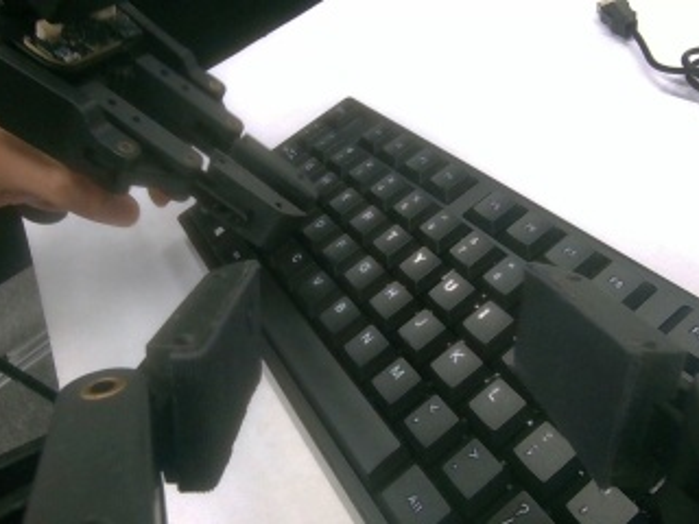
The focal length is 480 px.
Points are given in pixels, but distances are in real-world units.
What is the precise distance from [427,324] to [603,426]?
0.104 m

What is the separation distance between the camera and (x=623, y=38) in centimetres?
28.3

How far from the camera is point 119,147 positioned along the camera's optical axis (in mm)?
167

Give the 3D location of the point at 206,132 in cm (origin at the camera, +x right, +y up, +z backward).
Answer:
(-6.4, 5.8, -21.1)

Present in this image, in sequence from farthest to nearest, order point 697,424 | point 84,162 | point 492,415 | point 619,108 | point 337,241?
point 619,108
point 337,241
point 84,162
point 492,415
point 697,424

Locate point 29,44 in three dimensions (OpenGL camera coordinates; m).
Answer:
(-0.110, 0.075, -0.161)

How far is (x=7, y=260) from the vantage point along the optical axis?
3.983ft

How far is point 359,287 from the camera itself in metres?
0.195

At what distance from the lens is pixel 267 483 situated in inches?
6.97

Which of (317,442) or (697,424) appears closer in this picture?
(697,424)

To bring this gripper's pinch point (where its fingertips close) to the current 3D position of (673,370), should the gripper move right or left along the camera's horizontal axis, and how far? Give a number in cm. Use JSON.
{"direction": "right", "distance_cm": 3.8}

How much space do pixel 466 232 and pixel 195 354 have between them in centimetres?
15.3

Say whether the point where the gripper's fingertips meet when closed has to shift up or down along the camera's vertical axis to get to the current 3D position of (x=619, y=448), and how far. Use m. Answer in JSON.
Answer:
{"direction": "down", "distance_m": 0.021}

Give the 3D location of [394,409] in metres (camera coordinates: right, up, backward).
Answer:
(0.015, -0.050, -0.161)

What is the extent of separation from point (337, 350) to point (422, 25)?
0.941 ft

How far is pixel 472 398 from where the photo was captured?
0.509ft

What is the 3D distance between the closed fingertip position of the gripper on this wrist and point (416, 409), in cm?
6.6

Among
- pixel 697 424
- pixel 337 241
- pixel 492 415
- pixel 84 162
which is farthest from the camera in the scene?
pixel 337 241

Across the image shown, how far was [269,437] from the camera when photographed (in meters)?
0.188

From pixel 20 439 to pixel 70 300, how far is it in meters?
1.025

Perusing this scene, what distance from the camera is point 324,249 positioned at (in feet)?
0.706

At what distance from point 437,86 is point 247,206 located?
17.7 cm

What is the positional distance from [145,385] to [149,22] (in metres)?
0.196

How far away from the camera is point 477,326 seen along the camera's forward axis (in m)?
0.168

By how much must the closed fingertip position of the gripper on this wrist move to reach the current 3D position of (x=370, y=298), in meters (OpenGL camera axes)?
(0.000, -0.008, -0.083)
